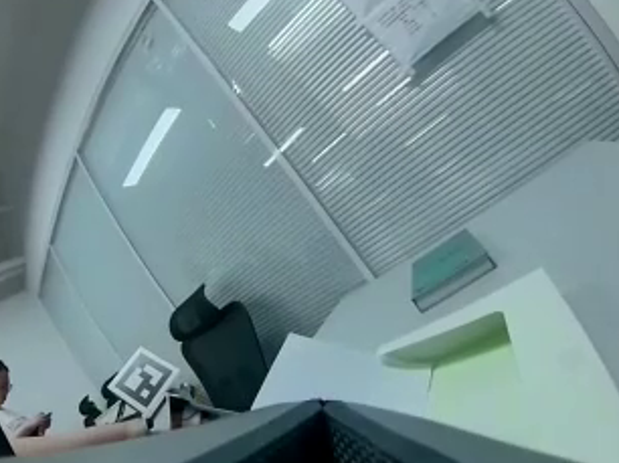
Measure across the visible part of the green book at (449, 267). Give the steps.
Physical size ≈ 16.5 cm
Edge pixels: (413, 290), (482, 247)
Size in pixels = √((482 - 413)² + (290 - 247)²) = 81 px
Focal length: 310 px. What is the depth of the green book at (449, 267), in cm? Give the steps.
Distance = focal length × physical size / size in pixels = 310 × 16.5 / 81 = 63.1 cm
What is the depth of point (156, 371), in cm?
32.9
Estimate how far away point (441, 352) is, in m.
0.381
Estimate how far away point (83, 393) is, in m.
2.725
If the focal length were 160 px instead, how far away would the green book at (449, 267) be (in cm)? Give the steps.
Distance = focal length × physical size / size in pixels = 160 × 16.5 / 81 = 32.6 cm
